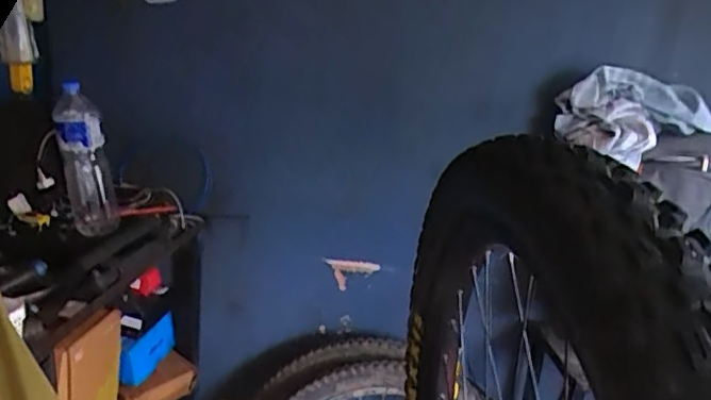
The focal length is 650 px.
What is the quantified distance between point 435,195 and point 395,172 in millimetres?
769

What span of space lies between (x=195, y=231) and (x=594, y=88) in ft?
3.173

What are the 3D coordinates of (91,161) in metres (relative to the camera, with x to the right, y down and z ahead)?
(-0.504, -0.074, 1.244)

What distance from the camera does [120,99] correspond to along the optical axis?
1.507 metres

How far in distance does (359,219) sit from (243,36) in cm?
48.3

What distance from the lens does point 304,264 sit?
1.586 m

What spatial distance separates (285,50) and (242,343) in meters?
0.750

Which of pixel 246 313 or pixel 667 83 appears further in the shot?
pixel 246 313

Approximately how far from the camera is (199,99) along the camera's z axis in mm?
1552

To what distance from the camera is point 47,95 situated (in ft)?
4.812

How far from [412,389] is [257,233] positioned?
35.01 inches

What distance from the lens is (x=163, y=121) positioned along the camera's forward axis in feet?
4.949

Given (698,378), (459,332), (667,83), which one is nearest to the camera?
(698,378)

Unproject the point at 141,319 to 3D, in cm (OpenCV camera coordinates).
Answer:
(-48.6, 27.1, 147.9)

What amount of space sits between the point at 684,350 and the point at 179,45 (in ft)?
4.815

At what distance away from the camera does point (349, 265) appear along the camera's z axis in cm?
154.6

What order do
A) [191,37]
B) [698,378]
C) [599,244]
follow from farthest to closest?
1. [191,37]
2. [599,244]
3. [698,378]

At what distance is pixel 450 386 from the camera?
2.272ft

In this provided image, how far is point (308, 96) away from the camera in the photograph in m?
1.413

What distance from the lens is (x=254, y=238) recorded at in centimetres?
159.8

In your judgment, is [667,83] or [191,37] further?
[191,37]

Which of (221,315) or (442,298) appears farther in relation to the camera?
(221,315)

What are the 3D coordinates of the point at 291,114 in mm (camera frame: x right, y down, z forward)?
(-144, -191, 1456)
